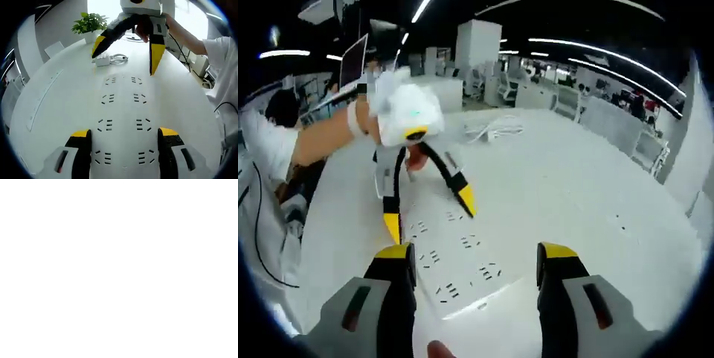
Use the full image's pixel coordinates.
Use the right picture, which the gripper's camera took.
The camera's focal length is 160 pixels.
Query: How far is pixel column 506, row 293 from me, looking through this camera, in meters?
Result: 0.151
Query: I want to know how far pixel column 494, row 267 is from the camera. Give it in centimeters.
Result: 17.4
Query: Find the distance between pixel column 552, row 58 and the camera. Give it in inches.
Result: 129.6
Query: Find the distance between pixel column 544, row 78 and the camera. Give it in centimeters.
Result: 349.2
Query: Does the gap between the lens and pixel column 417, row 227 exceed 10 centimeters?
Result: Yes.
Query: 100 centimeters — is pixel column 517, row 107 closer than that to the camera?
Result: No.
